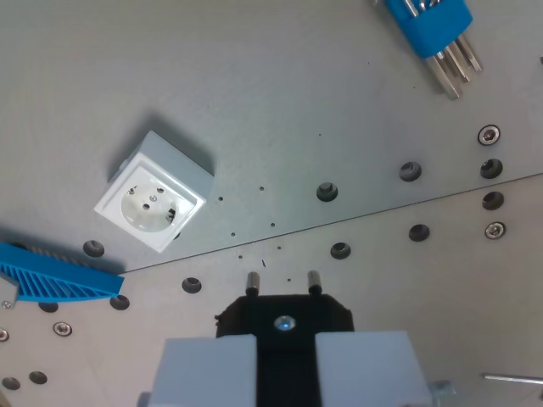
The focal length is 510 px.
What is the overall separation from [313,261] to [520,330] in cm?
21.6

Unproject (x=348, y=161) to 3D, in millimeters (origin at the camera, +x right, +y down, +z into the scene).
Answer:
(60, -37, 421)

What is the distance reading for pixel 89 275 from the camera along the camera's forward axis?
444mm

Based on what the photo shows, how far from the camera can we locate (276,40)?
0.38 meters

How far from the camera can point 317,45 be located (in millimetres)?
379

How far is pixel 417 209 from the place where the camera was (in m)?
0.44

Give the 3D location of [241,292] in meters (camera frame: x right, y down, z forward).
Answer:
(-0.030, 0.078, 0.477)

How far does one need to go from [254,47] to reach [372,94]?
0.314ft

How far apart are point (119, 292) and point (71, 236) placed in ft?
0.21

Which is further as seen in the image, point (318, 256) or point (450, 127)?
point (318, 256)

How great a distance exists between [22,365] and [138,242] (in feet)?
0.63

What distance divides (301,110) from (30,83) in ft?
0.66

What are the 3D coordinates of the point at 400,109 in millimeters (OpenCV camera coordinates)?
(97, -75, 402)

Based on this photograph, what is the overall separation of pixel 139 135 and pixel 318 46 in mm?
152

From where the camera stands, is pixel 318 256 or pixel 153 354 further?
pixel 153 354

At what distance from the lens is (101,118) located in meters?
0.40

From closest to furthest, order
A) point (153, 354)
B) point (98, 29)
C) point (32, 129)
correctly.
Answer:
point (98, 29)
point (32, 129)
point (153, 354)

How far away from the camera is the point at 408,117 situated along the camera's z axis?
1.330 feet

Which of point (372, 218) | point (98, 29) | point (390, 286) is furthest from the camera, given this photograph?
point (390, 286)

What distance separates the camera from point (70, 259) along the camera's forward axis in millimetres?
459

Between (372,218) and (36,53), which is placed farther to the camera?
(372,218)

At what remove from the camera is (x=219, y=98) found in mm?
395

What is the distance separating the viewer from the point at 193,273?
467 mm
